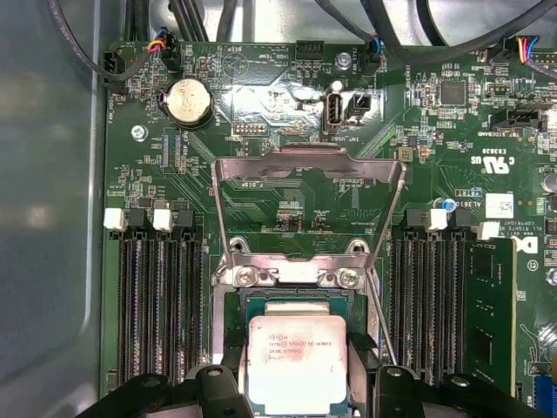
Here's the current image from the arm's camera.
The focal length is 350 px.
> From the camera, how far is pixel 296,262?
15.6 cm
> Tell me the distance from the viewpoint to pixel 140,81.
16.1 cm
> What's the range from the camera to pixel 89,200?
15.2 cm
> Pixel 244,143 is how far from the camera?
16.1 cm
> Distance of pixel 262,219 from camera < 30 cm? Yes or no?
Yes
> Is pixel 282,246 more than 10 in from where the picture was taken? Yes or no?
No
